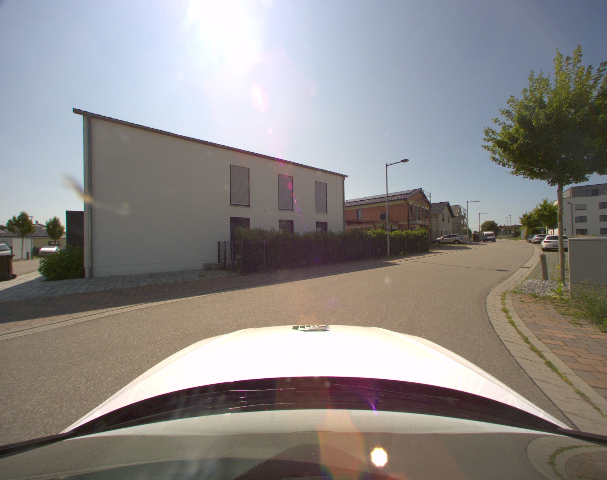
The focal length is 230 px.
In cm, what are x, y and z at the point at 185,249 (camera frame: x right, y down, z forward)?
(-553, 50, 1026)

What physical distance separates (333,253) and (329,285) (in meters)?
5.28

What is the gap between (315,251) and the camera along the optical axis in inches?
456

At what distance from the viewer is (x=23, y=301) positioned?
532 centimetres

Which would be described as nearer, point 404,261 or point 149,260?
point 149,260

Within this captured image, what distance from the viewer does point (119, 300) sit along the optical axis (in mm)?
5485

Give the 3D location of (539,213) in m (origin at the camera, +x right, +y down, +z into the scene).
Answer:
(28.74, -3.04, 28.16)

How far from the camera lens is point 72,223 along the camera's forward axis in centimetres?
1062

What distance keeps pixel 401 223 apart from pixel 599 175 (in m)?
22.4

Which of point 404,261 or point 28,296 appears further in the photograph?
point 404,261

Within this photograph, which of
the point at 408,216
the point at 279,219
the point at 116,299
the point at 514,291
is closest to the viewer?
the point at 116,299

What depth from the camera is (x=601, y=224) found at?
50262mm

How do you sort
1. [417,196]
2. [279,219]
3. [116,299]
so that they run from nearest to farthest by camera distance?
1. [116,299]
2. [279,219]
3. [417,196]

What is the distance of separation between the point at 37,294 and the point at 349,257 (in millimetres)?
12363

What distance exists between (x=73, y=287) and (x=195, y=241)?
4.41 m

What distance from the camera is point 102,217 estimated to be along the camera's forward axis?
28.3 ft

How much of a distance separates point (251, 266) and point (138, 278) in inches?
159

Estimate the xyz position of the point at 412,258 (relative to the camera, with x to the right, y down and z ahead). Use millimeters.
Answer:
(6773, 1293, 14707)

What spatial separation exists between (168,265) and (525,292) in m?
12.4

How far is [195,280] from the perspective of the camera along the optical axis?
782 centimetres

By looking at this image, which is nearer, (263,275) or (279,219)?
(263,275)

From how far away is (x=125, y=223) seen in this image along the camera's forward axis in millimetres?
9051

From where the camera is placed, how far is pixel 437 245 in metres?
31.4
